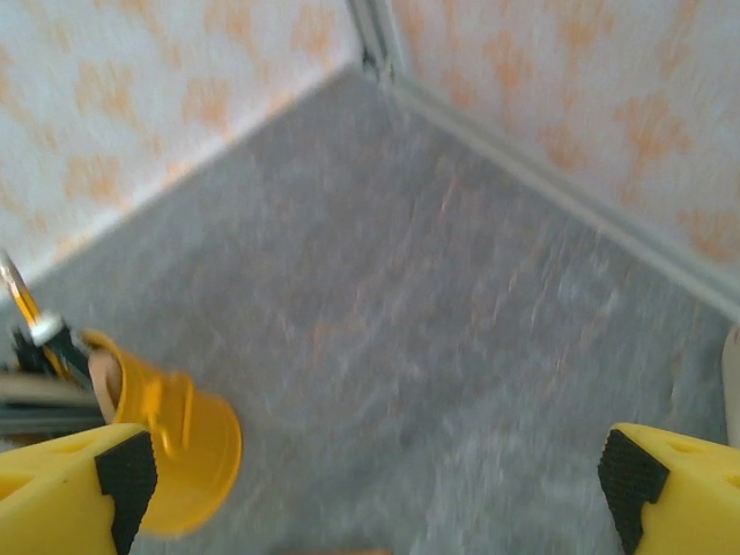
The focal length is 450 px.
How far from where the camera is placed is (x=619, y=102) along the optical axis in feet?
1.067

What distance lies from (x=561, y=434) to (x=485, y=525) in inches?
2.66

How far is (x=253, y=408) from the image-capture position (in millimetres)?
320

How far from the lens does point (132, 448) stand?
0.280ft

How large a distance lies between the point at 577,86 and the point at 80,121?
444mm

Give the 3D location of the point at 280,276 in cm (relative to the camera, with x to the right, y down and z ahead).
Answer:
(-7.9, 0.3, 37.7)

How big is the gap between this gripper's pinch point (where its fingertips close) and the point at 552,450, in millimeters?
205

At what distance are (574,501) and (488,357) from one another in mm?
93

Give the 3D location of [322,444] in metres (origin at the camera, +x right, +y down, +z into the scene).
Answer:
(-0.034, 0.112, 0.294)

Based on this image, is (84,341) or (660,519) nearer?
(660,519)

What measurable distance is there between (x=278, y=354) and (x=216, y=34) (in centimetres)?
33.0

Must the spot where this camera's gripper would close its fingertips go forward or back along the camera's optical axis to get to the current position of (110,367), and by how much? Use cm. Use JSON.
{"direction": "forward", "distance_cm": 12.3}

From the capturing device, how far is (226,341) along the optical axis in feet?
1.170

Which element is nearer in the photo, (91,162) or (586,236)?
(586,236)

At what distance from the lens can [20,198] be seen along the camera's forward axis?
0.435m

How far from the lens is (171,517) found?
0.894ft

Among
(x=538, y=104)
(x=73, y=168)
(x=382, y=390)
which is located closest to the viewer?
(x=382, y=390)

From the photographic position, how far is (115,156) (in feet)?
1.514

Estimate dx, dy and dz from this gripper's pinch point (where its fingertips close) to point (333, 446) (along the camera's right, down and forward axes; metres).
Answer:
(-0.027, 0.077, 0.198)

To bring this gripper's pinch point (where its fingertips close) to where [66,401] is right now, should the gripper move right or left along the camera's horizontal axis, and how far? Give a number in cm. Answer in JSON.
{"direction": "left", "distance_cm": 16.2}

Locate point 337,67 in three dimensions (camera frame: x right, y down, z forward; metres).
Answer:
(-0.045, -0.245, 0.535)

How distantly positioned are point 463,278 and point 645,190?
16.4 centimetres

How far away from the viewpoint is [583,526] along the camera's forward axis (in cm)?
23.6

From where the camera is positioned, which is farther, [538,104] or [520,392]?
[538,104]

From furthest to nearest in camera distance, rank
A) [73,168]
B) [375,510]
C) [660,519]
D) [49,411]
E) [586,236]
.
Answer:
[73,168] → [586,236] → [375,510] → [49,411] → [660,519]

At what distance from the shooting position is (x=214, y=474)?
27.7 cm

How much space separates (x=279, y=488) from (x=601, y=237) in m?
0.278
